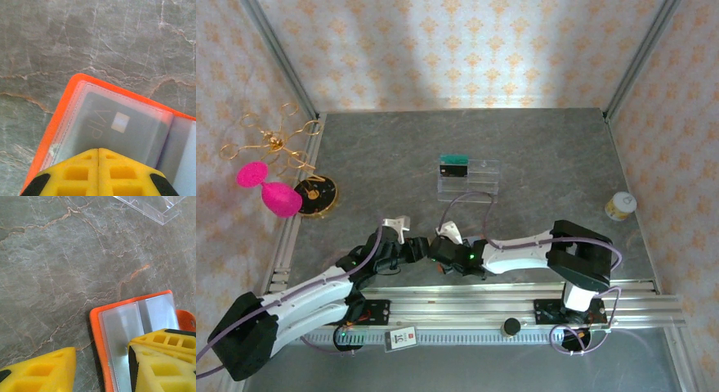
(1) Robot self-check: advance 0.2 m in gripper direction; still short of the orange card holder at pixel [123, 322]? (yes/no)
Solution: No
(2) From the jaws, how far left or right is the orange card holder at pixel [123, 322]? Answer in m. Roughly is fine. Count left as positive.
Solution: -0.02
